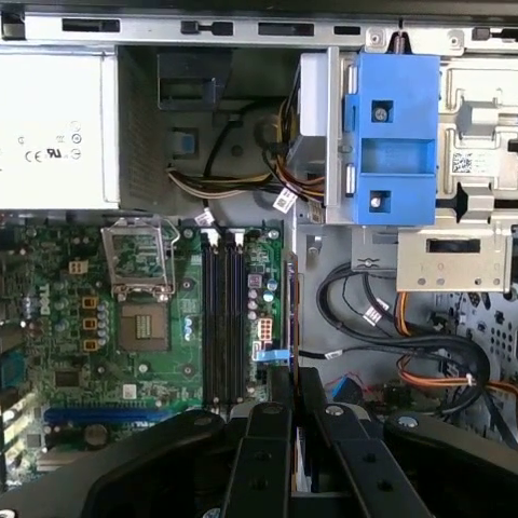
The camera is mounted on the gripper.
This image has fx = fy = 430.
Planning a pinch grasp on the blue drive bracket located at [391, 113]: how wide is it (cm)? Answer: I'd put it at 4.1 cm.
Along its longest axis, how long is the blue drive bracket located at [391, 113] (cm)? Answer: 8.1 cm.
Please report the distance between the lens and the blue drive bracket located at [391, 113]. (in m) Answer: Maybe 0.206 m.
